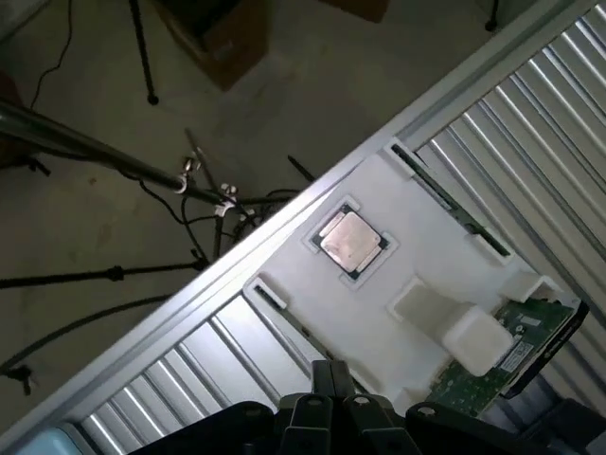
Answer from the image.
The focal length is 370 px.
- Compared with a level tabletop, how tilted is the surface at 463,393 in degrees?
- ~86 deg
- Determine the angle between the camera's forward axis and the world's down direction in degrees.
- ~3 deg
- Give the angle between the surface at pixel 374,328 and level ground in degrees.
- ~1 deg
